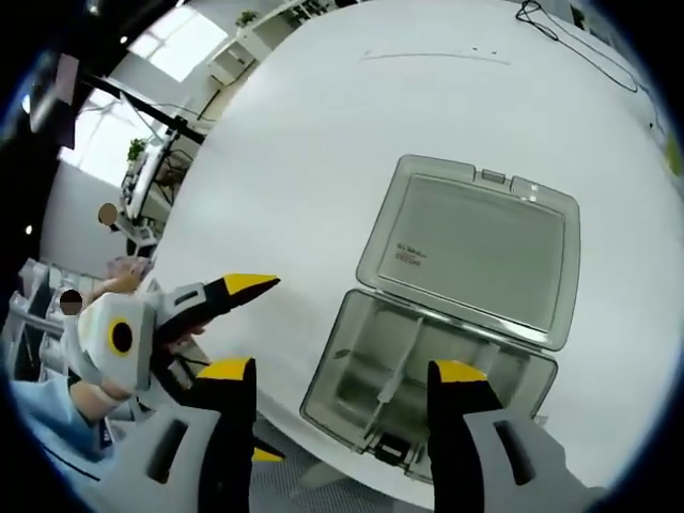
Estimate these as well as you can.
**Between the open plastic box near 395,342 and pixel 271,392, which is at greater depth? Use a full sentence.**
When the open plastic box near 395,342 and pixel 271,392 are compared by camera distance, the farther is pixel 271,392.

**Is pixel 346,199 nearer to the camera than pixel 288,121, or the other way round? Use a full sentence.**
Between pixel 288,121 and pixel 346,199, the one more in the foreground is pixel 346,199.

**Which is the closer of the two, pixel 335,241 or pixel 214,308? Use a full sentence.**
Of pixel 335,241 and pixel 214,308, the one in front from the camera's view is pixel 214,308.

